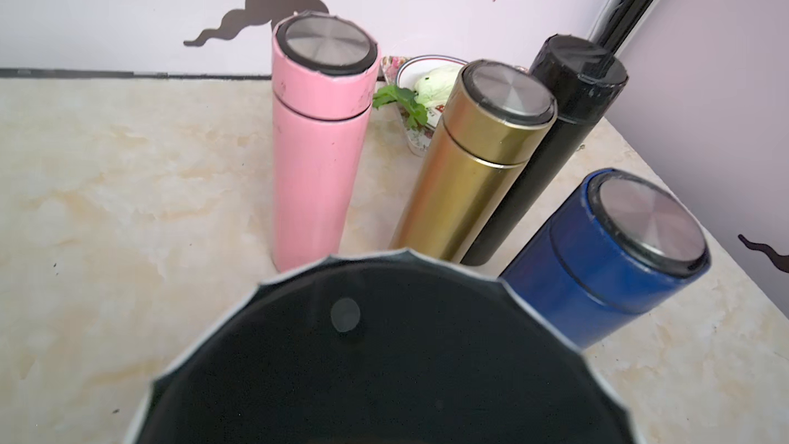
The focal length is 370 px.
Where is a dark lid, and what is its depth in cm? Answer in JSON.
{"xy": [322, 42], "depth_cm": 20.8}
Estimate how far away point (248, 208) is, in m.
0.40
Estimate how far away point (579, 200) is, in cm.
18.2
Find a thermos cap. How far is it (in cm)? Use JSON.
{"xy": [499, 113], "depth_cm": 20.7}
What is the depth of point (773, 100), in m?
0.53
